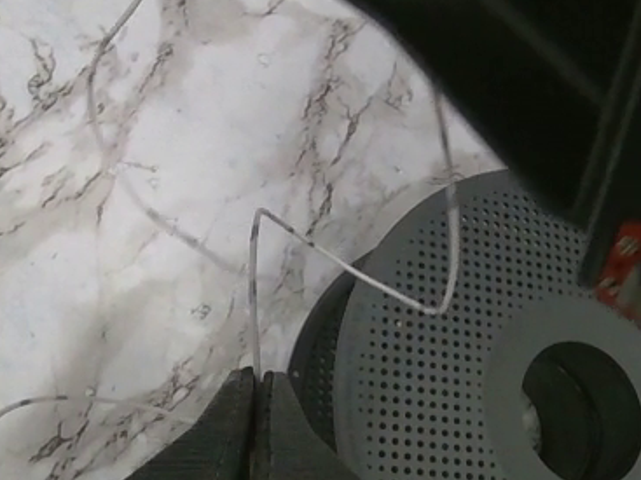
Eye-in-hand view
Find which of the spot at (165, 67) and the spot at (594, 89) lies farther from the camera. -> The spot at (165, 67)
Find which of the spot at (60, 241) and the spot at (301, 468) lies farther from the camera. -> The spot at (60, 241)
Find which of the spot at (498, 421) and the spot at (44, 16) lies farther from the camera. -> The spot at (44, 16)
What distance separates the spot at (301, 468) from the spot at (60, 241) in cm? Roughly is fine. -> 22 cm
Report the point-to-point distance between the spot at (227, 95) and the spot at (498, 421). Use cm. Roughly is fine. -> 20 cm
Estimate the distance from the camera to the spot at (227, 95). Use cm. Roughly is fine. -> 33 cm
